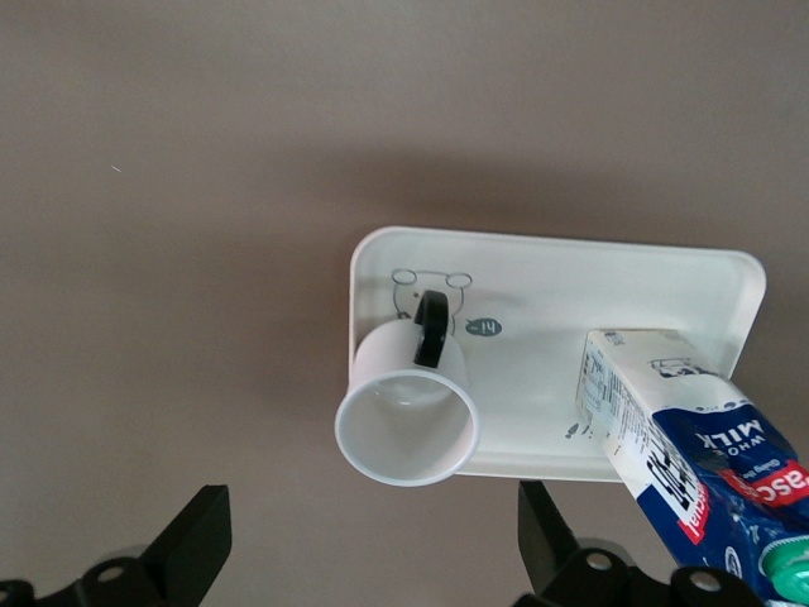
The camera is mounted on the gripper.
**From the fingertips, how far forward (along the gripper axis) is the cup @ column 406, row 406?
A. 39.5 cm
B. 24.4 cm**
B. 24.4 cm

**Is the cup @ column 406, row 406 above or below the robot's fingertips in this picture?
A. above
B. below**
A. above

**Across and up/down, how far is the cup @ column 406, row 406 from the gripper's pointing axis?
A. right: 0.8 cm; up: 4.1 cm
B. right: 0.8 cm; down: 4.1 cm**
B. right: 0.8 cm; down: 4.1 cm

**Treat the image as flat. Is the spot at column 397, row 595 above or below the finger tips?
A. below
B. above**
A. below

